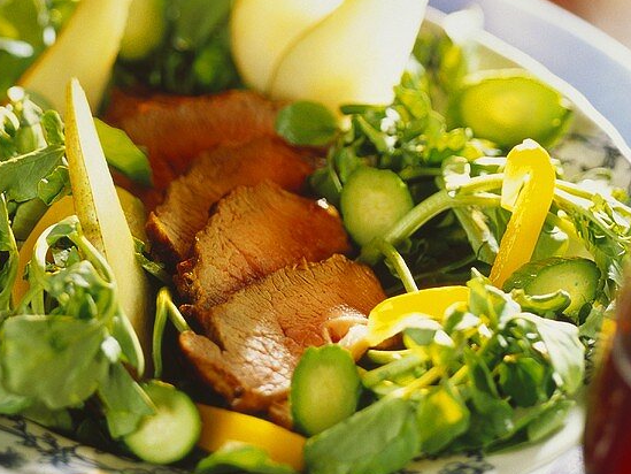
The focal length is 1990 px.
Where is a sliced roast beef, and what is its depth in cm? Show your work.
Pixel: (278, 330)
Edge pixels: (202, 379), (371, 273)
Apparent span = √((371 - 202)² + (379 - 273)²) = 199 px
Actual span ≈ 5.5 cm
Distance from the camera = focal length · actual span / apparent span = 1990 · 5.5 / 199 = 55.0 cm
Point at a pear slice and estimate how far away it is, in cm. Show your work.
Pixel: (105, 211)
Edge pixels: (72, 78), (148, 352)
Apparent span = √((148 - 72)² + (352 - 78)²) = 284 px
Actual span ≈ 7.6 cm
Distance from the camera = focal length · actual span / apparent span = 1990 · 7.6 / 284 = 53.3 cm
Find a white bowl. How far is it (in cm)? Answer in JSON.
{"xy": [69, 460], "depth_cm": 49.0}
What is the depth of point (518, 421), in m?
0.499
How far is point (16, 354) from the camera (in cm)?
48.8
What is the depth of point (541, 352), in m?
0.502
